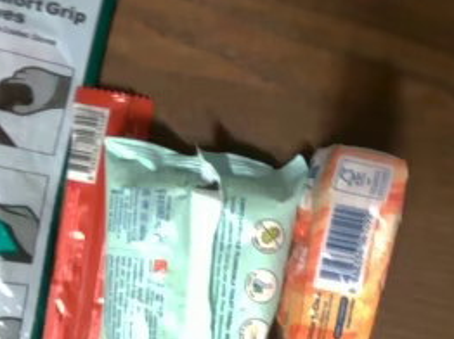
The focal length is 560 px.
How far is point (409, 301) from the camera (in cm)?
23.6
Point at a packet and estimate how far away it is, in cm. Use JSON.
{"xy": [349, 211], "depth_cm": 18.6}
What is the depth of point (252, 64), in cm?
23.9
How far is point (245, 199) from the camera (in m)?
0.21
